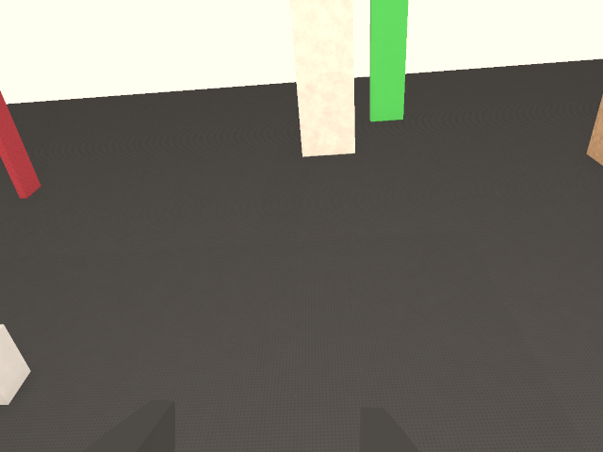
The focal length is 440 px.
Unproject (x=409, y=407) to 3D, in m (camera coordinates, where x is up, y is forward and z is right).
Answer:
(-0.480, 1.174, 0.285)

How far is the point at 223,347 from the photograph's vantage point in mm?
1405

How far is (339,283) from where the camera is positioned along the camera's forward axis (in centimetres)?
163.2

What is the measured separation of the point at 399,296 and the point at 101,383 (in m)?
0.990

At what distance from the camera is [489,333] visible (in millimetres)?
1370

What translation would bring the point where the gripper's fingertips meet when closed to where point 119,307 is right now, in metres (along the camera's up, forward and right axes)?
(-0.250, 1.511, -0.655)

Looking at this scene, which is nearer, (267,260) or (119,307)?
(119,307)

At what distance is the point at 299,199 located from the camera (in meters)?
2.223

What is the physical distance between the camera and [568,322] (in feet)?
4.543

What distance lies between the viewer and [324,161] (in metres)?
2.600

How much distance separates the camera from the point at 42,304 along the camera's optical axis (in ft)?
5.454

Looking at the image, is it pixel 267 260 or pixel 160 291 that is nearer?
pixel 160 291

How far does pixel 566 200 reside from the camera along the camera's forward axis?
6.612 ft

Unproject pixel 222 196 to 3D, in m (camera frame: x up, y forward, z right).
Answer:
(0.155, 2.315, -0.411)

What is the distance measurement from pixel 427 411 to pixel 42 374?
1.147 metres

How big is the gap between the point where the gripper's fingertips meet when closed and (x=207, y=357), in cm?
135.3

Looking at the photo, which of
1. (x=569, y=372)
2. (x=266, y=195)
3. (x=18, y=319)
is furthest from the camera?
(x=266, y=195)

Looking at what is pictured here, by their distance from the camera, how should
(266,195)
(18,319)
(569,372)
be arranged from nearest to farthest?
(569,372) → (18,319) → (266,195)

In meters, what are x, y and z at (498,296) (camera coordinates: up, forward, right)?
(-0.239, 1.511, 0.672)

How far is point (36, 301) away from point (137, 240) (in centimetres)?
47.1

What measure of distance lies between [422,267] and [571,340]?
528mm

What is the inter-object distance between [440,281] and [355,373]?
523 millimetres

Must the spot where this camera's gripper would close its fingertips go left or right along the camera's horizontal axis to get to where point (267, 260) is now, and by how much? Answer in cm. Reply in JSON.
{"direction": "left", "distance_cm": 13.1}

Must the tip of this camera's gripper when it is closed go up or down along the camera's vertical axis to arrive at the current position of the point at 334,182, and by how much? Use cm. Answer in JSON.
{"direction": "up", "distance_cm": 28.0}

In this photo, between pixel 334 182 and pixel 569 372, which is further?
pixel 334 182

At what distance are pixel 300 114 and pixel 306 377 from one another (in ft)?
5.439

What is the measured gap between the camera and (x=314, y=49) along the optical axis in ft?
7.737
